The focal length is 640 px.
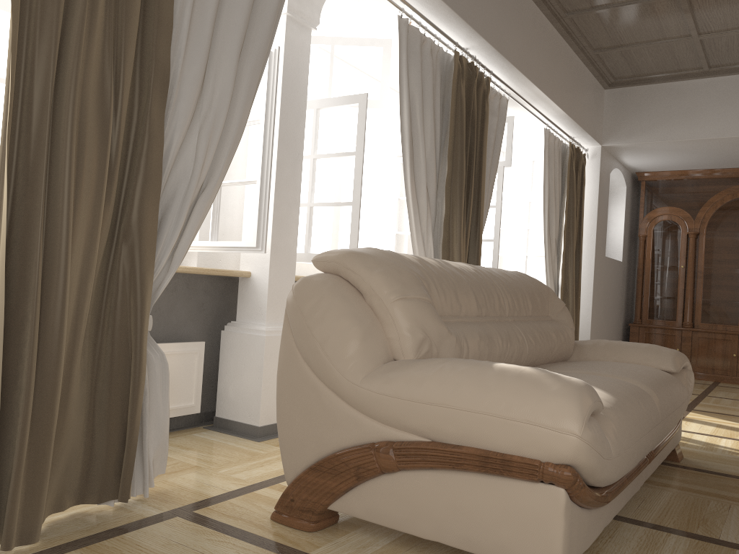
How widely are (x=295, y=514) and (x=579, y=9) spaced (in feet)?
13.8

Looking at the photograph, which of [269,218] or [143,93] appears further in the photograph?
[269,218]

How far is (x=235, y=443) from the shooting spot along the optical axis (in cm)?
294

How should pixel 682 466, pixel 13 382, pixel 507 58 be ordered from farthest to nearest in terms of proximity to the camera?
pixel 507 58, pixel 682 466, pixel 13 382

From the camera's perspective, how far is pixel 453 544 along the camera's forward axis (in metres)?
1.70

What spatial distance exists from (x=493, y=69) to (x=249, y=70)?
238 centimetres

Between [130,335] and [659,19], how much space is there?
4.52 m

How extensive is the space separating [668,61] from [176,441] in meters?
5.12

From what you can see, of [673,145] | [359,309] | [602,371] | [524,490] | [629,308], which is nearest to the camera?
[524,490]

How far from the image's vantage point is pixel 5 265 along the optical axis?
1.72m

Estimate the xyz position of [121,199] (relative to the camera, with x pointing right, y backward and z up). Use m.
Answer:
(-0.80, -2.06, 0.25)

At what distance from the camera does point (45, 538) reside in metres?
1.78

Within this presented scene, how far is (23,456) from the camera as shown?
1687 mm

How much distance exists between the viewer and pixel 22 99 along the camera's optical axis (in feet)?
5.69

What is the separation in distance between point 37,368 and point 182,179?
822mm

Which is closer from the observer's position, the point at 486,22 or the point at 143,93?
the point at 143,93

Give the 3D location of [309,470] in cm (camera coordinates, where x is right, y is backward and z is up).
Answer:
(-18, -195, -59)

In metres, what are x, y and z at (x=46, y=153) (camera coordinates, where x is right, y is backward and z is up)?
(-0.87, -1.73, 0.33)

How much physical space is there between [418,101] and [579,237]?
10.2 feet

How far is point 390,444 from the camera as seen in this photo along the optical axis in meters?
1.81

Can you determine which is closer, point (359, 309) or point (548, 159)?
point (359, 309)

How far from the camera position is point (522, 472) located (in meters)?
1.59

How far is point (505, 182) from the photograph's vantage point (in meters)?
6.80
